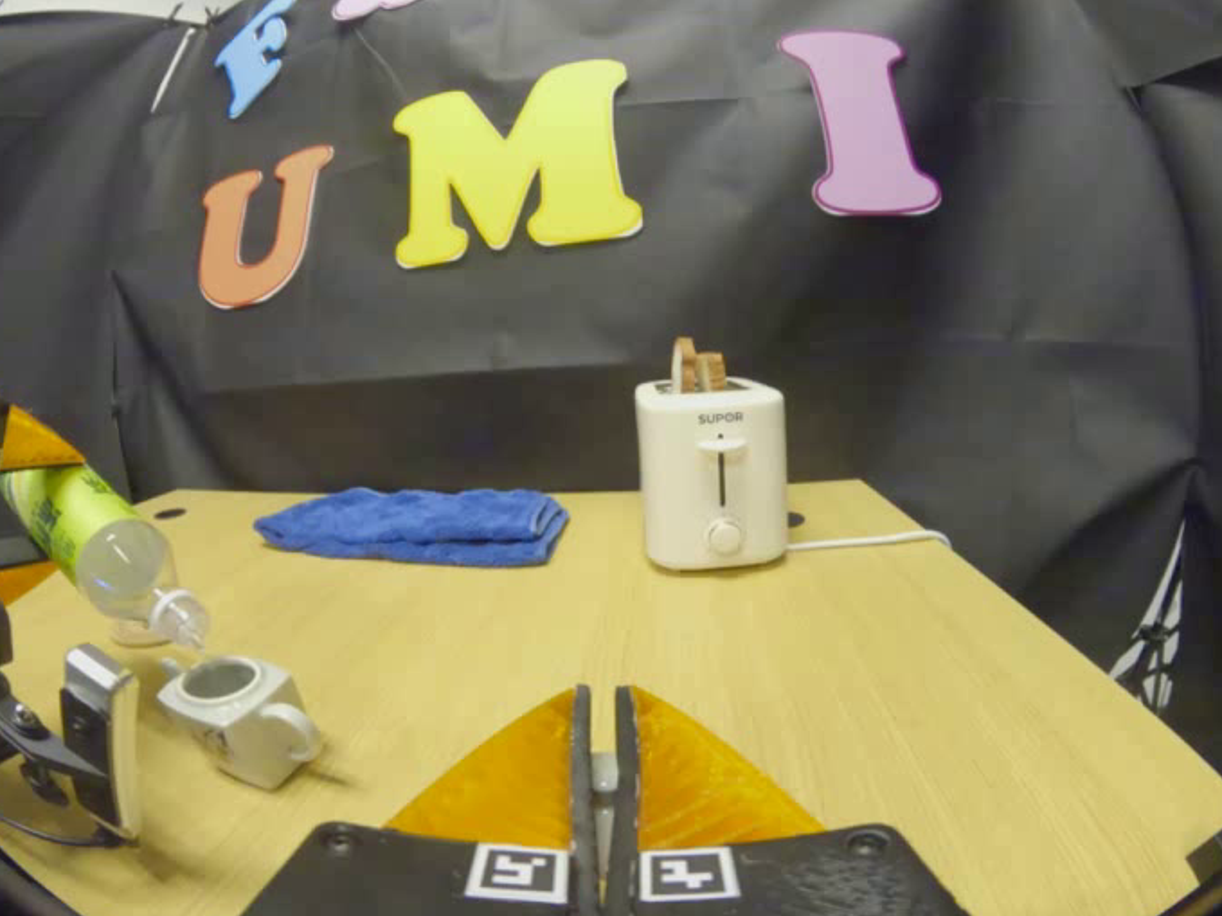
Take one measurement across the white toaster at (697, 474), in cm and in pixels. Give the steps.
Actual span: about 12.1 cm
Edge pixels: (640, 477), (784, 470)
Span in pixels = sqrt((784 - 640)^2 + (477 - 470)^2) = 144 px
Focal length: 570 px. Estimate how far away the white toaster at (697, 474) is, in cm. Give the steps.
Distance = focal length * actual span / span in pixels = 570 * 12.1 / 144 = 47.9 cm
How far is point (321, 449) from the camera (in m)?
0.806
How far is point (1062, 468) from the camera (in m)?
0.549
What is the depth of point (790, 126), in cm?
56.9
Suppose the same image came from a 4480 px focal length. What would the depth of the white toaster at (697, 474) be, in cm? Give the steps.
Distance = focal length * actual span / span in pixels = 4480 * 12.1 / 144 = 376.4 cm
